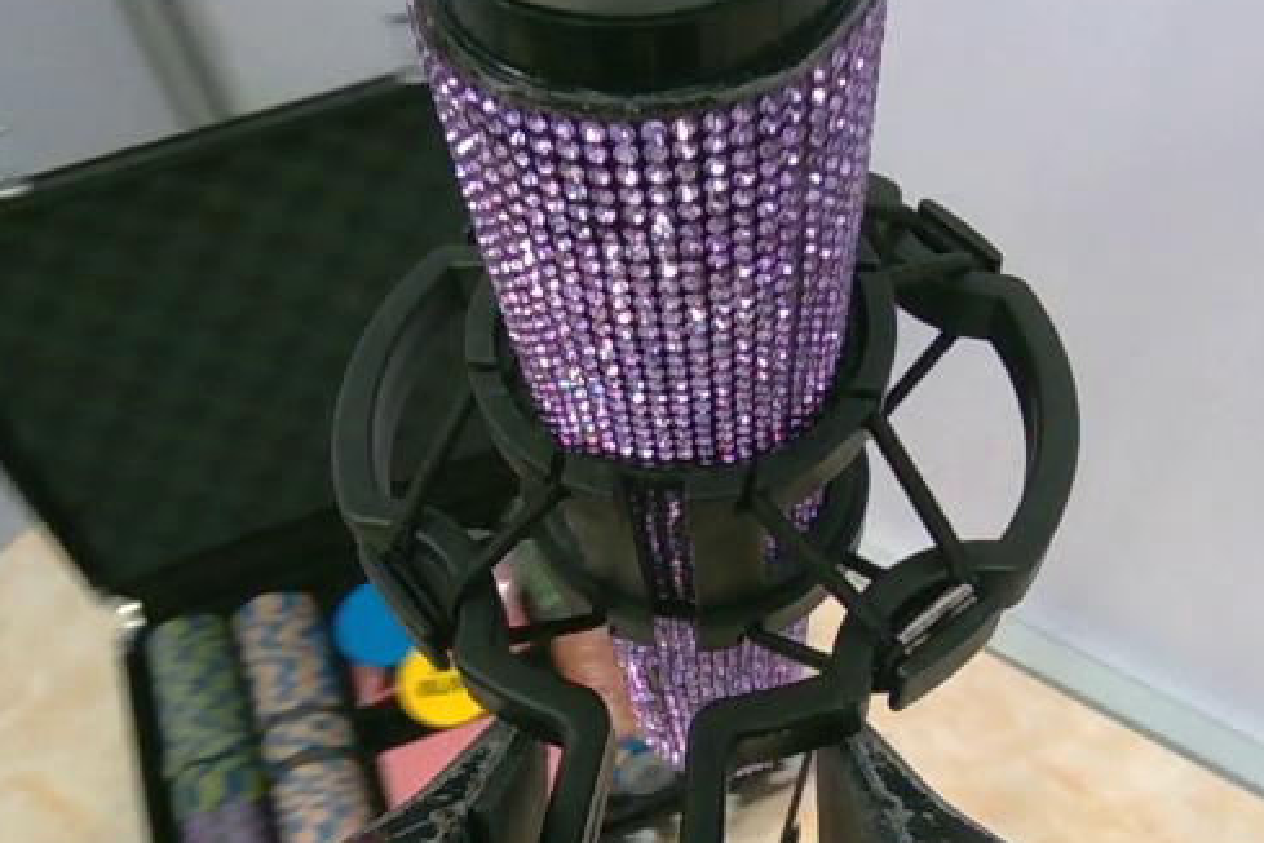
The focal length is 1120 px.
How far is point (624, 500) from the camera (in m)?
0.126
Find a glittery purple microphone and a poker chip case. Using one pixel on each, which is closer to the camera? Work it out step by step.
Glittery purple microphone: at (650, 71), depth ≈ 8.2 cm
Poker chip case: at (125, 298), depth ≈ 47.7 cm
Compare the depths: 8.2 < 47.7
Closer to the camera: glittery purple microphone
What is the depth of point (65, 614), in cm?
61.1
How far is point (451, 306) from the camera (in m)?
0.148
